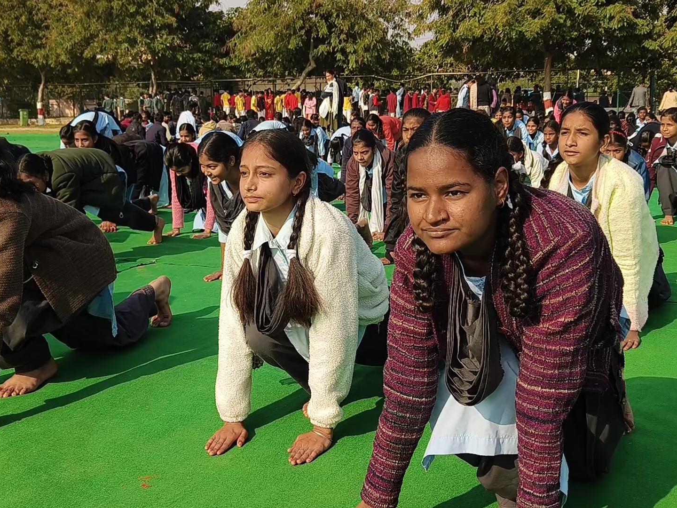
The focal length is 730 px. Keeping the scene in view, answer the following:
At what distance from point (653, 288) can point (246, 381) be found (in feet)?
8.76

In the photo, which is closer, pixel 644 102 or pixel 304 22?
pixel 644 102

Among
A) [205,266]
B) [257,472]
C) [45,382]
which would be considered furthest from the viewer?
[205,266]

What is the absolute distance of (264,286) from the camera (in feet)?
8.55

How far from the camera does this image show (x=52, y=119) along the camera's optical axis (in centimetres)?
3367

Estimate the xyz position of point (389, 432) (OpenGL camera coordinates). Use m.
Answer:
(0.14, -0.48, -1.98)

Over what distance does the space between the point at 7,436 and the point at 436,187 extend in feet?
7.01

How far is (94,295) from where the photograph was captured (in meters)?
3.31

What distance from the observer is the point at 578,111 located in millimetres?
3539

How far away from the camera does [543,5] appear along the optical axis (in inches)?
910

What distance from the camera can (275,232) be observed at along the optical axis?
8.69ft

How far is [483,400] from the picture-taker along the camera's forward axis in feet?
6.62

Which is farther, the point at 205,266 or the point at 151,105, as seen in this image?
the point at 151,105

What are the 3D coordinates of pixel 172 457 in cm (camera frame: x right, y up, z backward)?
(-61, -75, -267)

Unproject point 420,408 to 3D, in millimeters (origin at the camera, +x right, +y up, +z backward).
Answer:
(221, -415, -1976)

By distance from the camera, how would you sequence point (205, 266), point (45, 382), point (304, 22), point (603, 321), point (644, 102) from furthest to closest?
1. point (304, 22)
2. point (644, 102)
3. point (205, 266)
4. point (45, 382)
5. point (603, 321)

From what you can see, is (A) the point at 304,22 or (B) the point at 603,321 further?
(A) the point at 304,22

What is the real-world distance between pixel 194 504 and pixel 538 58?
26101 millimetres

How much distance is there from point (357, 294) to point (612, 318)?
93 cm

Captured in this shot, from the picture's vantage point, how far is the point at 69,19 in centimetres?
3182

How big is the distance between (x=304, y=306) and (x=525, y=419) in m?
0.95

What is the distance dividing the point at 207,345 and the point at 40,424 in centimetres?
107

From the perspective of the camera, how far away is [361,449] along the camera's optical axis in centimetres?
270
